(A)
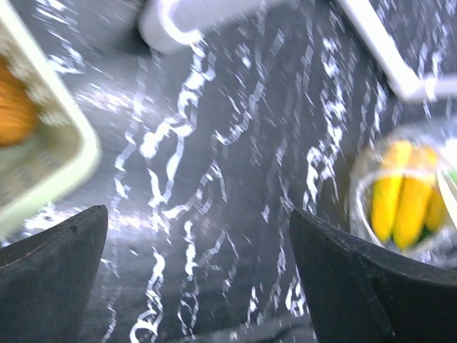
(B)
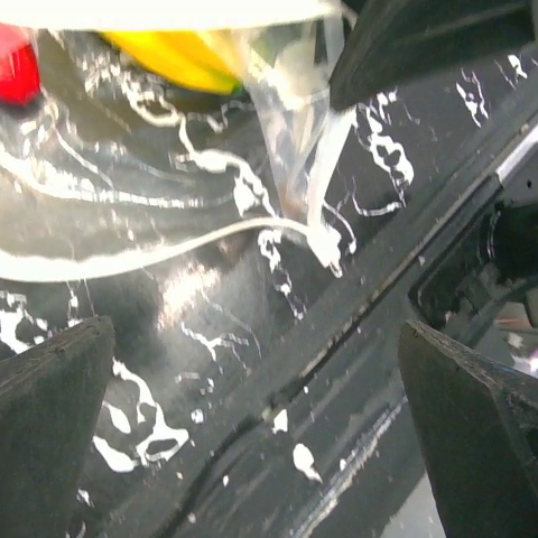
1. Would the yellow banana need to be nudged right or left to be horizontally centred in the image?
right
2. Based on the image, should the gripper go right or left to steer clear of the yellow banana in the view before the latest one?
left
